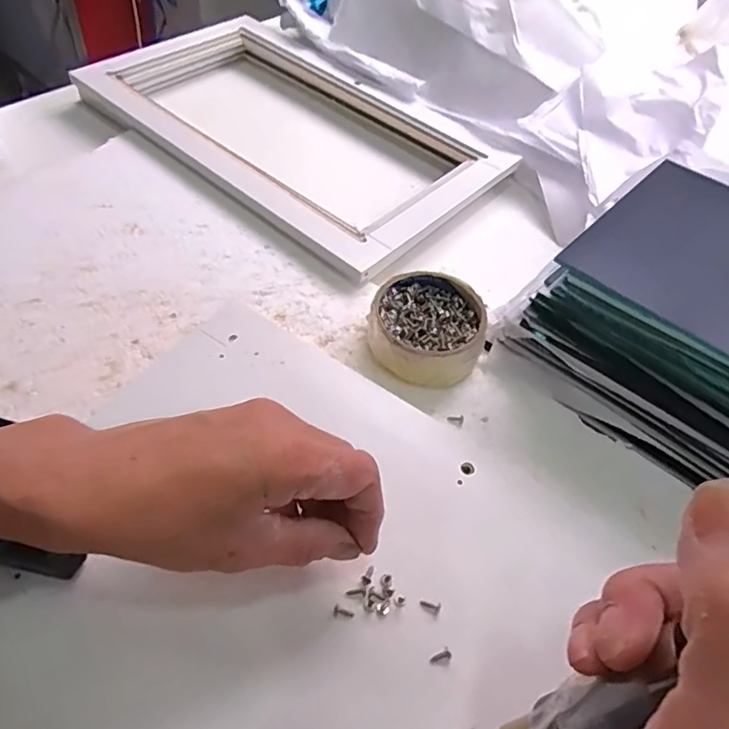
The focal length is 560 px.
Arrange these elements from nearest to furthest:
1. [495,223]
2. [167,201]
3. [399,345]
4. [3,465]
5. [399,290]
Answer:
[3,465]
[399,345]
[399,290]
[167,201]
[495,223]

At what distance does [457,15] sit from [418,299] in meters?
0.399

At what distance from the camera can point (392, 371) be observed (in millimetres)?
410

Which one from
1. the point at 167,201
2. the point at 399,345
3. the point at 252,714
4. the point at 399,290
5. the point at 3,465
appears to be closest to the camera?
the point at 3,465

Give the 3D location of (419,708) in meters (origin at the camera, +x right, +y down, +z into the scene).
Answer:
(0.027, 0.168, 0.274)

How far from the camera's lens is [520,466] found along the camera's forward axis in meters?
0.379

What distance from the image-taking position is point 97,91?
2.011ft

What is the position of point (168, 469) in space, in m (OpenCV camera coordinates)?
(-0.078, 0.042, 0.219)

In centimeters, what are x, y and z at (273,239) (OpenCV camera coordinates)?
(-8.2, -11.2, 49.9)

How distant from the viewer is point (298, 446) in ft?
0.780

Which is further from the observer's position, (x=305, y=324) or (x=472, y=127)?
(x=472, y=127)

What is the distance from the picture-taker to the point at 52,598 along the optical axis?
284 millimetres

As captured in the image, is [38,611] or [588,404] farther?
[588,404]

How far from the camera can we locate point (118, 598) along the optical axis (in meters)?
0.285

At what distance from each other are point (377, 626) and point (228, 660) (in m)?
0.078

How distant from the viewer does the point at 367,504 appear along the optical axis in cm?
26.7

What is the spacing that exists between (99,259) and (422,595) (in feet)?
1.192

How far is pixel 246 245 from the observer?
1.587 ft

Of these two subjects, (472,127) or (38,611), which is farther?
(472,127)

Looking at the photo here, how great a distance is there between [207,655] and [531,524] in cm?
19.9

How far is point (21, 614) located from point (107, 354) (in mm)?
181

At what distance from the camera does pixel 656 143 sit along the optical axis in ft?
1.902

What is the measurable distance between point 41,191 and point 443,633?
20.99 inches
